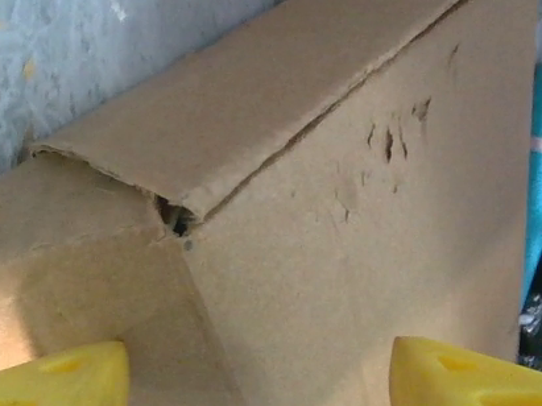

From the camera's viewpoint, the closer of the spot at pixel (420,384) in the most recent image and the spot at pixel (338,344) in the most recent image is the spot at pixel (420,384) in the most recent image.
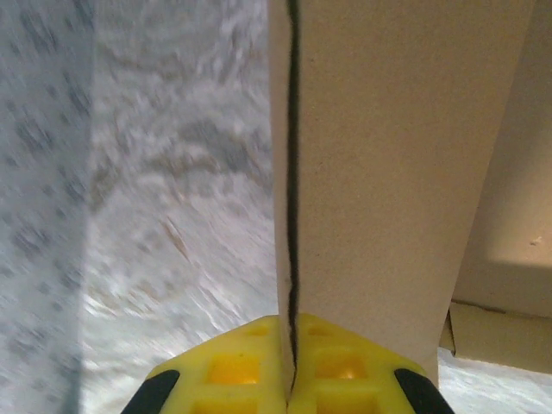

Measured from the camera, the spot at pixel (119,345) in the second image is 39 cm away.
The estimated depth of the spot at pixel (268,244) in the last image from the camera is 35 cm.
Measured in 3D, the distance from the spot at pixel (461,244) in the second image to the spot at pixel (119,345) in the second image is 38 cm.
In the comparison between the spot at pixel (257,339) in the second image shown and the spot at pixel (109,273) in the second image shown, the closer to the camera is the spot at pixel (257,339) in the second image shown.
